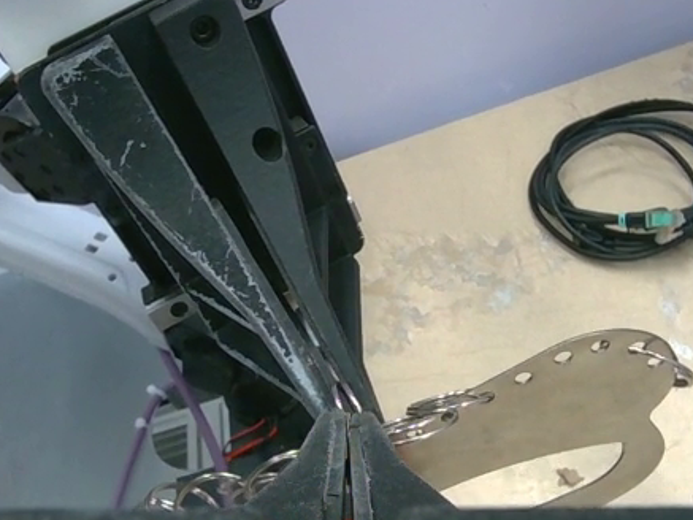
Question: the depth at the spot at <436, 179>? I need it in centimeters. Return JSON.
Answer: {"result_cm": 65.7}

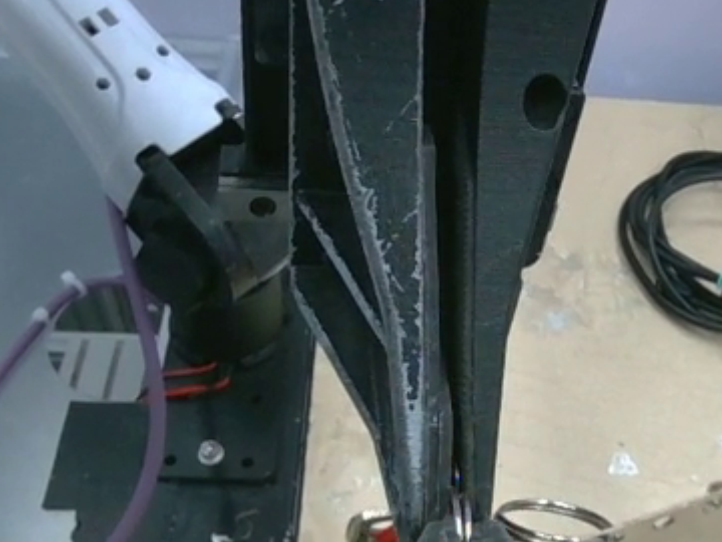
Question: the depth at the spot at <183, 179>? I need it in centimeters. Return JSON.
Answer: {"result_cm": 41.3}

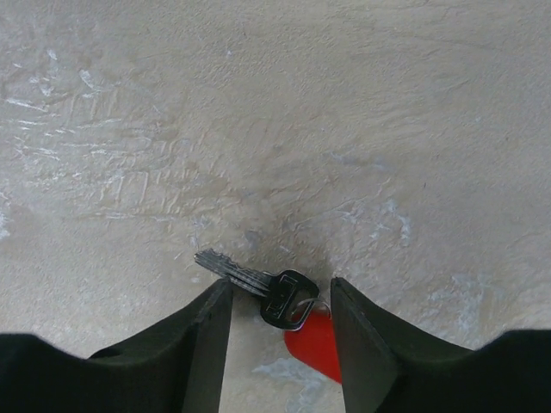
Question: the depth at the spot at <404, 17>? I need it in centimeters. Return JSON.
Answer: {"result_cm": 14.0}

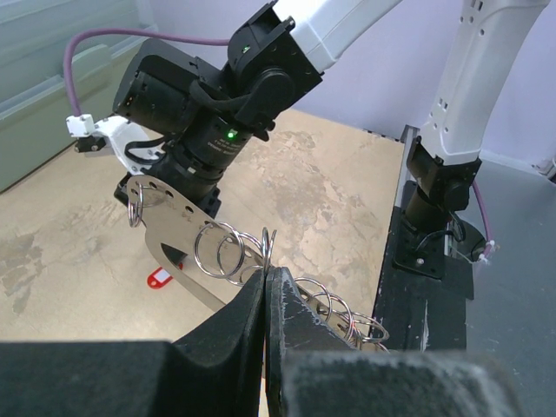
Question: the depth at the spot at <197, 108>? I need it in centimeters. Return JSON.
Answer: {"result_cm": 31.2}

